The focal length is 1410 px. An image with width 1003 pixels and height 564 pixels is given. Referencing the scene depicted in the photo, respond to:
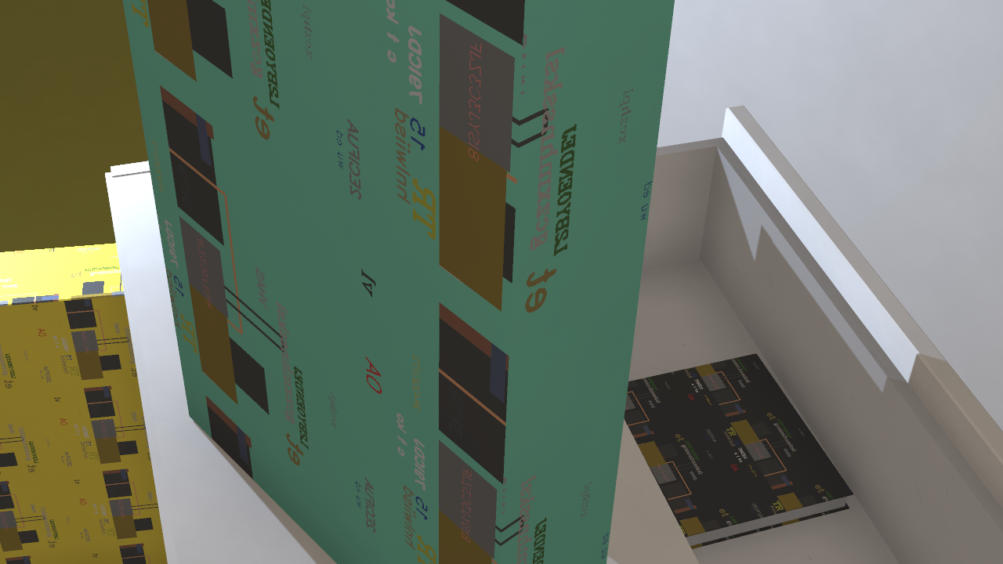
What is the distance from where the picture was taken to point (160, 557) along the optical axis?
103.2 centimetres

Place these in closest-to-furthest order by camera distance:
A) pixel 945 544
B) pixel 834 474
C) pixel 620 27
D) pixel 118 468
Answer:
pixel 620 27, pixel 945 544, pixel 834 474, pixel 118 468

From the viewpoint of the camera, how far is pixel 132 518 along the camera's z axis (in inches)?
39.41

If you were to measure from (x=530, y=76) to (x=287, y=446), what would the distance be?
0.26 metres

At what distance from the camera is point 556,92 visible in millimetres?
356

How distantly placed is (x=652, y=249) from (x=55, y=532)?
0.47 metres

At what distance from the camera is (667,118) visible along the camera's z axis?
1256mm

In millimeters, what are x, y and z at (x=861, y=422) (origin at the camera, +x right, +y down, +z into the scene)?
(193, 75, 754)

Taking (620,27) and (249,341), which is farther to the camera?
(249,341)

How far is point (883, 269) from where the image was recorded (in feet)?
3.76

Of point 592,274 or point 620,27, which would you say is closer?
point 620,27

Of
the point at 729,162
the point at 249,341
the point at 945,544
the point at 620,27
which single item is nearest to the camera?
the point at 620,27

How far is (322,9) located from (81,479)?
0.65 metres

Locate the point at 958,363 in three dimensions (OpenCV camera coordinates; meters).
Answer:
(0.368, 0.066, 1.132)

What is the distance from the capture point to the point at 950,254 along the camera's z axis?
1090 mm

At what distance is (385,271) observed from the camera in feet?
1.44

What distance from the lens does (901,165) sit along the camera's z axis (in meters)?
1.09

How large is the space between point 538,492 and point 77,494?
1.995 feet

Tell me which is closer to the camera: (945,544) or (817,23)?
(945,544)

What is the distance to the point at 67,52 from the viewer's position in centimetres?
306.2

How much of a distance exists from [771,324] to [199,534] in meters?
0.39

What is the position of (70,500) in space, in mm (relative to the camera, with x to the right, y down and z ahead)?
(-300, 152, 978)
